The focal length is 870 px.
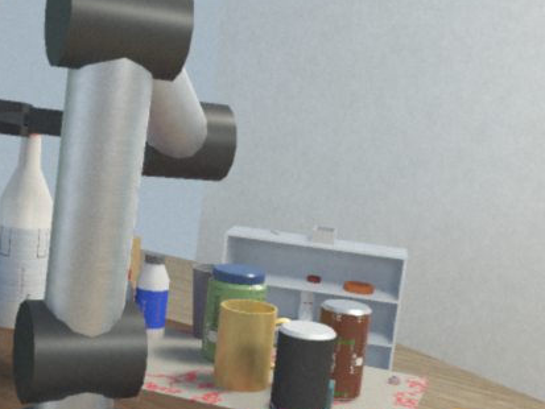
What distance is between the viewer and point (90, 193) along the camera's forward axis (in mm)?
786

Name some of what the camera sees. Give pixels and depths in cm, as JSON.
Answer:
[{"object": "can", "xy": [301, 379], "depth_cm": 96.5}, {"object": "mug", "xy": [246, 345], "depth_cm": 110.5}, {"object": "block", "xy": [5, 125], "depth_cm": 119.4}]

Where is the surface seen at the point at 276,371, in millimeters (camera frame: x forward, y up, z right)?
(985, -190, 5)

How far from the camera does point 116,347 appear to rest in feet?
2.709

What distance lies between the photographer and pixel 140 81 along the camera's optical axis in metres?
0.781

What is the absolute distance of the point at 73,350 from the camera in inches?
31.76

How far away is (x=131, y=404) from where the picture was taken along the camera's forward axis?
1032 millimetres

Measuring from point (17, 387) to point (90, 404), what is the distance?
76 mm

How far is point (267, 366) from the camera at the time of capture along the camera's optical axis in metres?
1.127

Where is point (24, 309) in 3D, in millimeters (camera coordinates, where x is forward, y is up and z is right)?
(836, -100, -237)

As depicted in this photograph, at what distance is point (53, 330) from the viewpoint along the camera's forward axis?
0.805 metres

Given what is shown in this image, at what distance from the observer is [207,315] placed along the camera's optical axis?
1.225 metres
